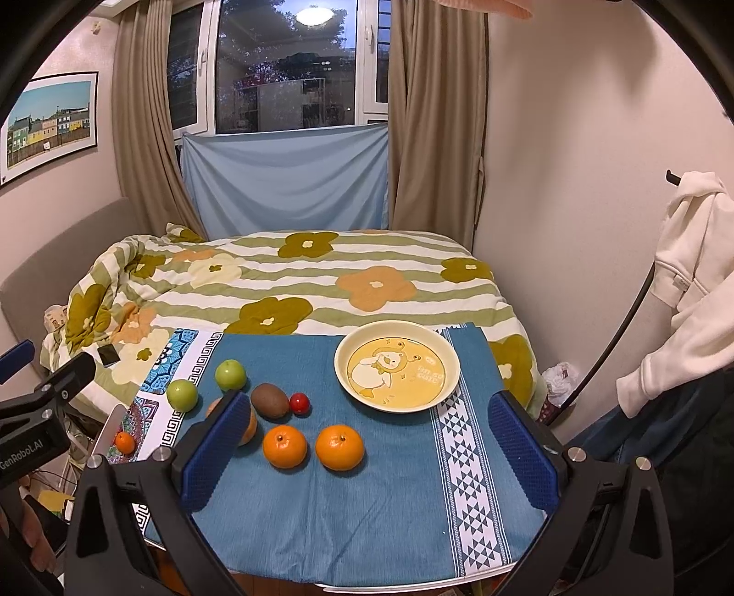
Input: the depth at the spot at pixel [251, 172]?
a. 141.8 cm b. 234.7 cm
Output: a
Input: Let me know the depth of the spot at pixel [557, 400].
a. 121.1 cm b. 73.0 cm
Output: b
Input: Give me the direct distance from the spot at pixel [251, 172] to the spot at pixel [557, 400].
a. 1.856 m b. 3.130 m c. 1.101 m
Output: a
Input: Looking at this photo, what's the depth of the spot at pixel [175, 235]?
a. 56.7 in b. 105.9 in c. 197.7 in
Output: a
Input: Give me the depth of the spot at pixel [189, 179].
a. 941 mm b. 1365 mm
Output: b
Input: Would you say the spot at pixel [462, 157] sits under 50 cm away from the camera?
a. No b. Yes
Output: a
